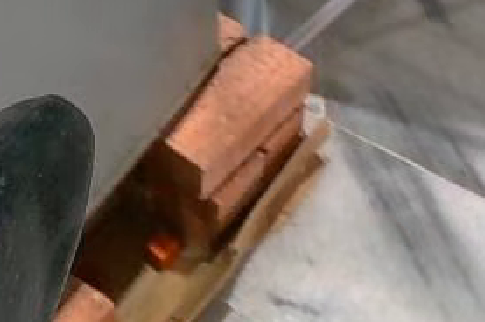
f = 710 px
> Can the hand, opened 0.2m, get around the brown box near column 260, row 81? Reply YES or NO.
YES
